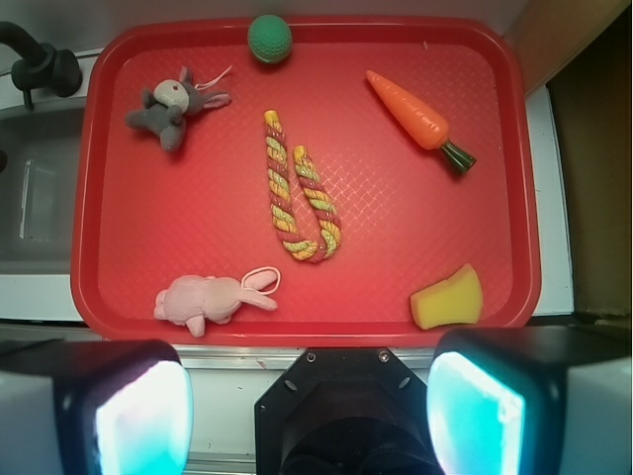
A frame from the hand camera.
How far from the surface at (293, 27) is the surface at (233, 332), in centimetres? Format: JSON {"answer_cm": 30.4}
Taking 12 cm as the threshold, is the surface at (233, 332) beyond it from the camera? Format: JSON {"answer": true}
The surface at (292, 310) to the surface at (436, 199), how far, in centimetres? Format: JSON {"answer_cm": 17.4}
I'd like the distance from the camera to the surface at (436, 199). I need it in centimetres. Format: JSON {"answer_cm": 31.1}
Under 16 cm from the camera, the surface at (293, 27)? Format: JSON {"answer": false}
